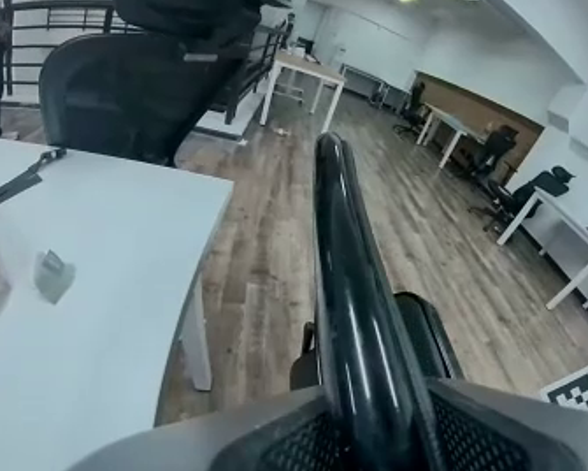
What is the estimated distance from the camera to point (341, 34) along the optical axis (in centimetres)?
527.2

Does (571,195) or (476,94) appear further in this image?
(476,94)

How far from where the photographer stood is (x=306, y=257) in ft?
4.88

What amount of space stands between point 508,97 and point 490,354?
165.37 inches

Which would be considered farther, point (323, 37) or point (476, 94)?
point (323, 37)

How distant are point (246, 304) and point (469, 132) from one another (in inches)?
162.39

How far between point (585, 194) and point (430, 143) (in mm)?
3531

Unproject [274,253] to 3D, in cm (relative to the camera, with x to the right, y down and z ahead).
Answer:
(-10.5, 9.9, 146.7)

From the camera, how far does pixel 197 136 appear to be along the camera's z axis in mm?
2417

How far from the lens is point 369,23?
5025mm

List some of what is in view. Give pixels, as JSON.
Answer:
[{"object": "round black frame tube", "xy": [353, 287]}]

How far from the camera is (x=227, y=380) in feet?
3.00

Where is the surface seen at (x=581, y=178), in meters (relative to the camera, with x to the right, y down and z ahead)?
(3.261, -0.776, 1.848)

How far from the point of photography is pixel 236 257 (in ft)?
4.56

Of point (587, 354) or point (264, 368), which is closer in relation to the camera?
point (264, 368)

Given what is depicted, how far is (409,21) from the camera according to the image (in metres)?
4.82

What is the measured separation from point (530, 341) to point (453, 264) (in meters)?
0.83

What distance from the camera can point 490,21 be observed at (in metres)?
3.39
